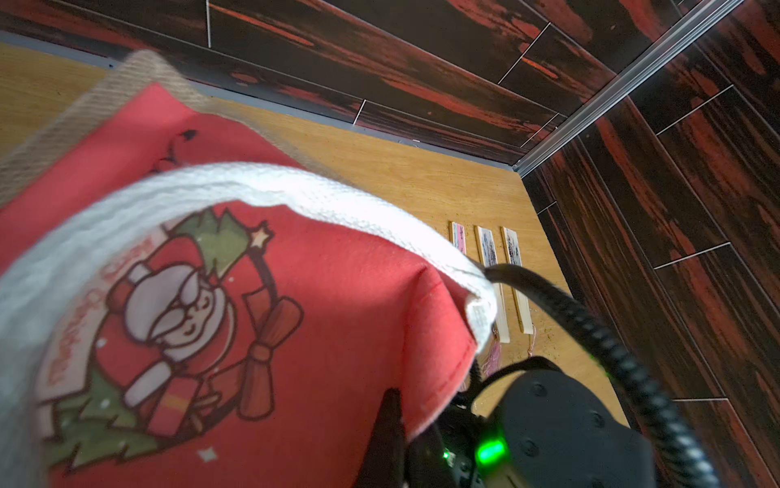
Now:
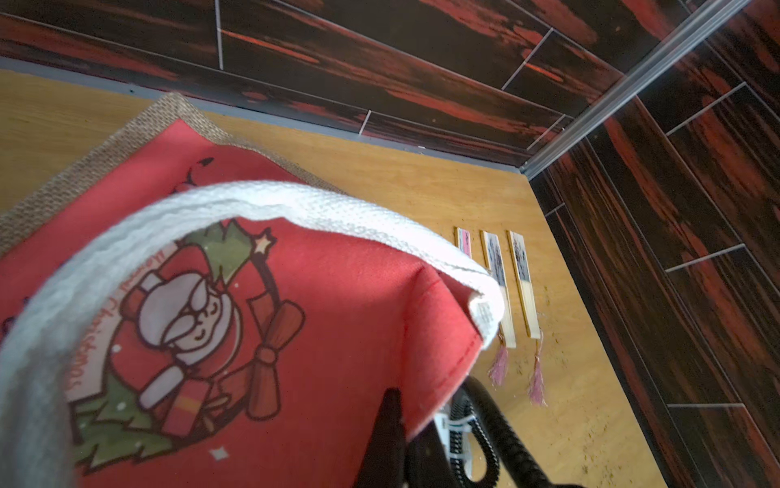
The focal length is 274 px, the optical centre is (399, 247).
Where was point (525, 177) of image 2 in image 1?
[518, 175]
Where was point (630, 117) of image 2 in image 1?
[621, 117]
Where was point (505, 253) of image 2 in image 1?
[499, 249]
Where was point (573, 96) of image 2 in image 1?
[566, 94]
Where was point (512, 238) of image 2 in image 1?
[505, 234]
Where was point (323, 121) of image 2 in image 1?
[317, 109]
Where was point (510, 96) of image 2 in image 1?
[506, 92]
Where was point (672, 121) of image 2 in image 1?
[662, 122]
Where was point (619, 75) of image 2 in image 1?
[612, 74]
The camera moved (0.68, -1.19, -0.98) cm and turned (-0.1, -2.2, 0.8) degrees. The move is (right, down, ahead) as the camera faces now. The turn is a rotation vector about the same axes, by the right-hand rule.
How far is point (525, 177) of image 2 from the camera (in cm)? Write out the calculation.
In image 1: (518, 175)
Lens distortion: small
With the camera's turn undone = (518, 175) rotated by (0.1, 2.2, -0.8) degrees = (530, 171)
Shift in y = 171 - 177 = -6 px, too small to triangulate
Depth by eye ≈ 73.1 cm
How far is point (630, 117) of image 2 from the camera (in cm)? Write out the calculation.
In image 1: (621, 117)
Lens distortion: small, but non-square pixels can throw off triangulation
Depth by eye ≈ 57.1 cm
